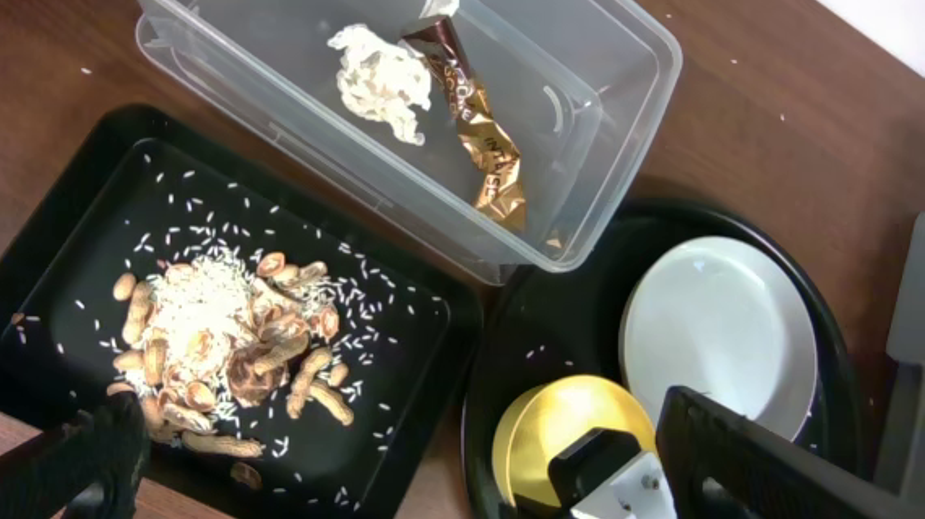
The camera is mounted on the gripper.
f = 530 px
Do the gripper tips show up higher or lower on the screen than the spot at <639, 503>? higher
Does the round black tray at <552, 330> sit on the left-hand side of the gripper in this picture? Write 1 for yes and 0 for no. 0
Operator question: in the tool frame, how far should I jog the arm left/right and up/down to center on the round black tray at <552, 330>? 11.3 centimetres right / 17.5 centimetres down
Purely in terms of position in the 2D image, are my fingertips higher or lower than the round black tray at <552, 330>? lower
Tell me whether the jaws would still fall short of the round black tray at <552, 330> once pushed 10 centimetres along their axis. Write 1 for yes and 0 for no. 1
